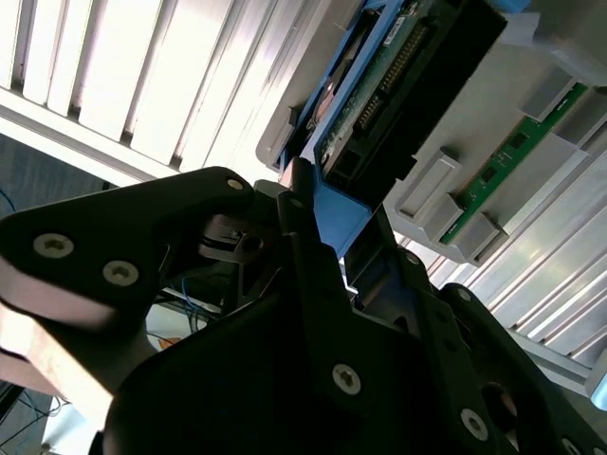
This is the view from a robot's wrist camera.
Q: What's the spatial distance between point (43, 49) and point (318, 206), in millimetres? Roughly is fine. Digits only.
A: 244
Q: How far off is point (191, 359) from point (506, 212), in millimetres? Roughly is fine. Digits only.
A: 300
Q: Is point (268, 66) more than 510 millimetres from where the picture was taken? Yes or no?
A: no
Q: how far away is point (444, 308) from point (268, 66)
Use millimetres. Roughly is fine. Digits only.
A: 211
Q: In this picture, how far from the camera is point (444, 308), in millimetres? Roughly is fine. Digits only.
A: 97
